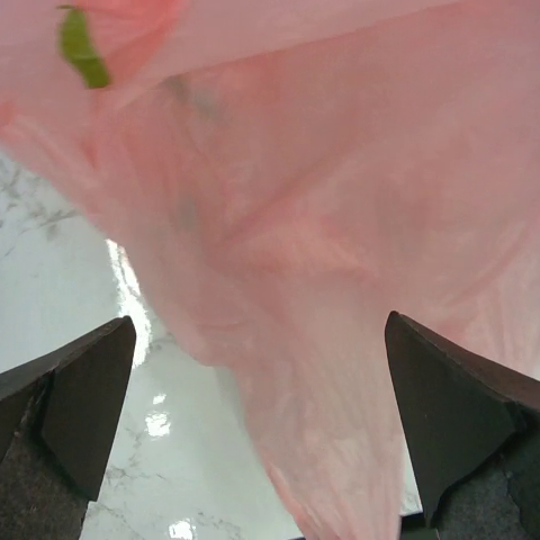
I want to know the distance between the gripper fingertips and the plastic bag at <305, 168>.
about 129 mm
